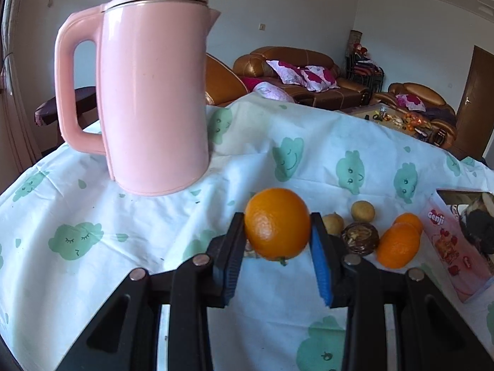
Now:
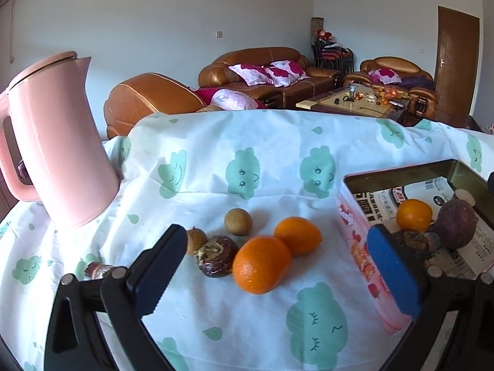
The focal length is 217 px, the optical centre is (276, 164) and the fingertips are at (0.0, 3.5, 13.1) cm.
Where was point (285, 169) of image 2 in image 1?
[384, 175]
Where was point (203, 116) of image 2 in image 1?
[310, 110]
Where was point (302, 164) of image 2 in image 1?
[396, 174]
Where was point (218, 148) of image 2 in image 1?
[329, 144]
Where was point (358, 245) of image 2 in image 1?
[445, 238]
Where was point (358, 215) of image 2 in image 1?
[450, 218]
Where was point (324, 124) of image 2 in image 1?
[411, 145]
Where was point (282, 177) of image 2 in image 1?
[381, 182]
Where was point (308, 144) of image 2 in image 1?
[401, 159]
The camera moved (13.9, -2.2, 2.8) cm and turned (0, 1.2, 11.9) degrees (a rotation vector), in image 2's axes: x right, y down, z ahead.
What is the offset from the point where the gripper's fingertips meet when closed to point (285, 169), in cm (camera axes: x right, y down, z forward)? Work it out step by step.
Match in image 1: (384, 175)
Lens distortion: too large to triangulate
Depth by eye ≈ 26.2 cm
Right of the camera = (x - centre x) * depth / focal length = (285 - 276) * 26.2 / 217 = 1.1 cm
Down from the camera = (y - centre y) * depth / focal length = (169 - 164) * 26.2 / 217 = 0.6 cm
Offset = (right, down, depth) - fingertips = (1.1, 0.6, 26.2) - (0.0, 3.5, 13.1) = (1.1, -2.9, 13.1) cm
Between the fingers? no
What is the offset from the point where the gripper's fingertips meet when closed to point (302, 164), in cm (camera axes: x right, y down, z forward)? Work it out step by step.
Match in image 1: (396, 174)
Lens distortion: too large to triangulate
Depth by eye ≈ 26.1 cm
Right of the camera = (x - centre x) * depth / focal length = (302 - 276) * 26.1 / 217 = 3.1 cm
Down from the camera = (y - centre y) * depth / focal length = (164 - 164) * 26.1 / 217 = 0.0 cm
Offset = (right, down, depth) - fingertips = (3.1, 0.0, 26.1) - (0.0, 3.5, 13.1) = (3.1, -3.5, 13.0) cm
Between the fingers? no
